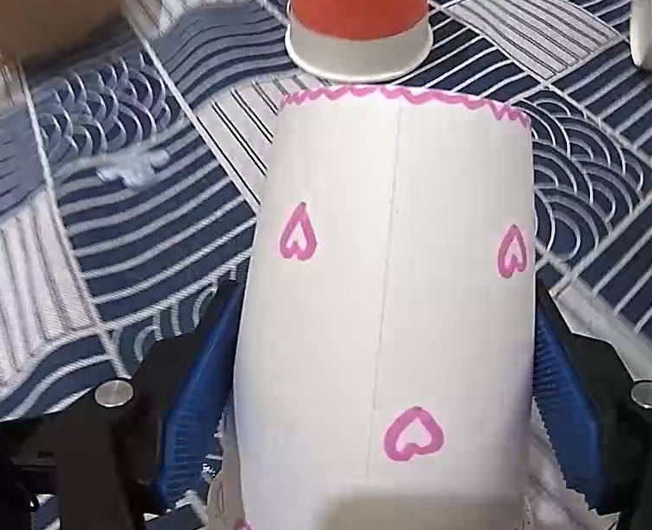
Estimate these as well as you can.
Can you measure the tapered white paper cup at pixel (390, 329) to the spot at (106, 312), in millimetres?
About 134 millimetres
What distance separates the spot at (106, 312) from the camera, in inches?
About 7 inches
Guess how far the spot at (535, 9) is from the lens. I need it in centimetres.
About 26 centimetres
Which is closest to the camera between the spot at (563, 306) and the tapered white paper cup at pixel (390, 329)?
The tapered white paper cup at pixel (390, 329)
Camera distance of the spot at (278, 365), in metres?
About 0.09 metres
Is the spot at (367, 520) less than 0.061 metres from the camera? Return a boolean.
False
